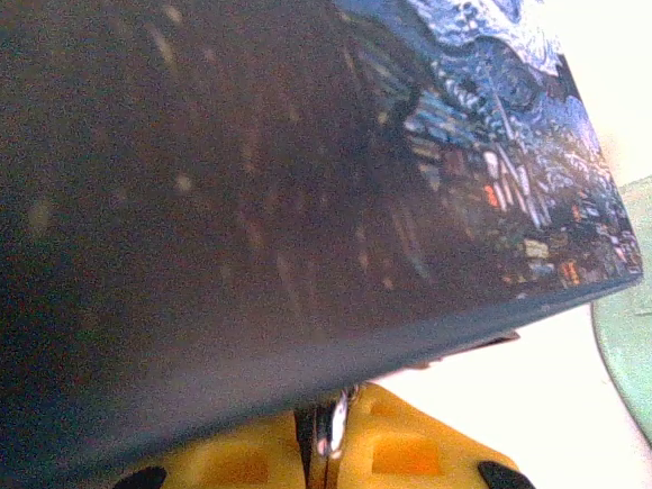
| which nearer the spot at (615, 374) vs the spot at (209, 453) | the spot at (209, 453) |
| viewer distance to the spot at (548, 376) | 23.2 cm |
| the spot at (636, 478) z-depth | 27.7 cm |
